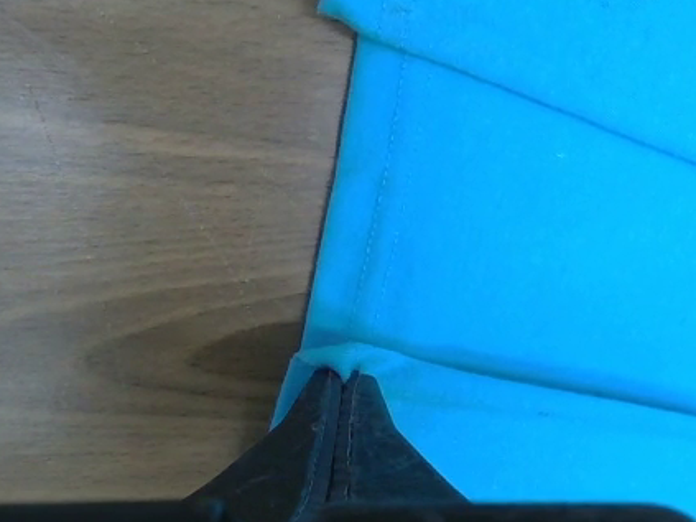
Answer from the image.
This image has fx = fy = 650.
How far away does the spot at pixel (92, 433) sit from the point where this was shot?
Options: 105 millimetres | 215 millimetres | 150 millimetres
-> 150 millimetres
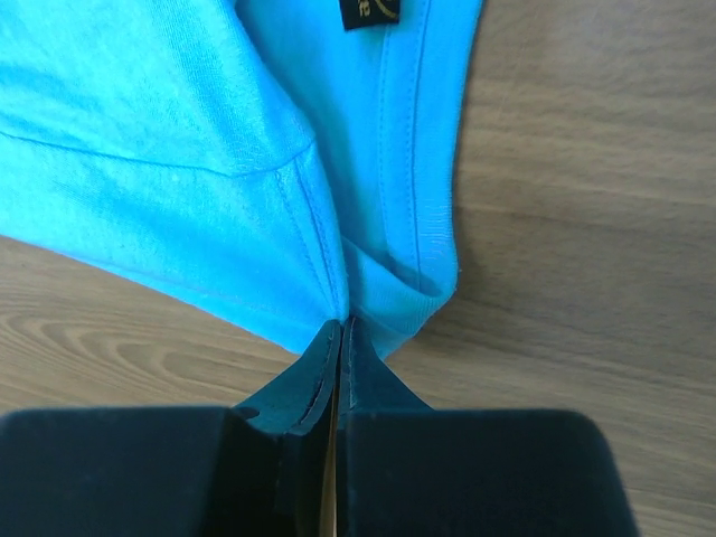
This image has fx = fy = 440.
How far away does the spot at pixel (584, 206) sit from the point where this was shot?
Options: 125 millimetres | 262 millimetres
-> 125 millimetres
